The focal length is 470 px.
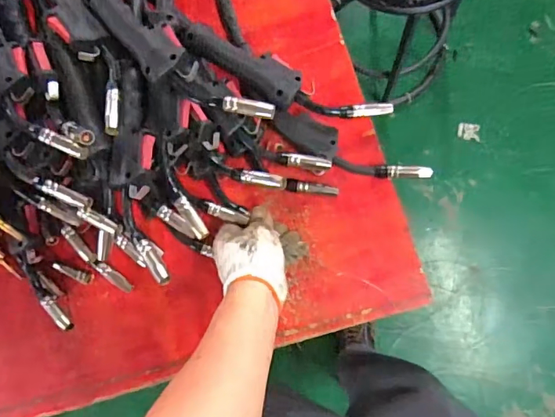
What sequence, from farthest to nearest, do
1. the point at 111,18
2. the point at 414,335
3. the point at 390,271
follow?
the point at 414,335 > the point at 390,271 > the point at 111,18

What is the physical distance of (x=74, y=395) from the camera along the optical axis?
0.622 metres

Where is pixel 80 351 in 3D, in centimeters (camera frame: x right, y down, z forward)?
(-26.3, 19.1, 62.4)

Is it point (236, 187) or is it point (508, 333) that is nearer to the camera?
point (236, 187)

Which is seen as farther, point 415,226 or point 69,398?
point 415,226

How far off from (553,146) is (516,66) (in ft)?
0.813

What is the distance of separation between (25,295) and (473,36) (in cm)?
127.6

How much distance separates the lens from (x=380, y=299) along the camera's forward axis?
0.587 m

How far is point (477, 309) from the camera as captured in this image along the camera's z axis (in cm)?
130.9

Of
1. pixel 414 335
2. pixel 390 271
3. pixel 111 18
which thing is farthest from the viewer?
pixel 414 335

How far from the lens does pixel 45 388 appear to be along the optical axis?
2.040 ft

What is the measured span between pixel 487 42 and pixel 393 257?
100.6 centimetres

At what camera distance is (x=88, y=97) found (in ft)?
1.817

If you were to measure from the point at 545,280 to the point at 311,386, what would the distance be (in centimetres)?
71.7

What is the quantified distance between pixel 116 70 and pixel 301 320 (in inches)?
14.75

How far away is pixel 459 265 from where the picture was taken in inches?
51.89

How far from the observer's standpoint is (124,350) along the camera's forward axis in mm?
625

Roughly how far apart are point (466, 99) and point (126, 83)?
1.081 metres

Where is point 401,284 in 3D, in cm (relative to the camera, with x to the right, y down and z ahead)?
(15.6, 9.5, 58.8)

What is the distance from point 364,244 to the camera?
0.594 metres

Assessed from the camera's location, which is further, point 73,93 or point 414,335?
point 414,335

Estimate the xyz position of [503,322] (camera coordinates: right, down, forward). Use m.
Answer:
(0.630, 0.318, 1.304)

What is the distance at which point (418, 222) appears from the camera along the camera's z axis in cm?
132.5
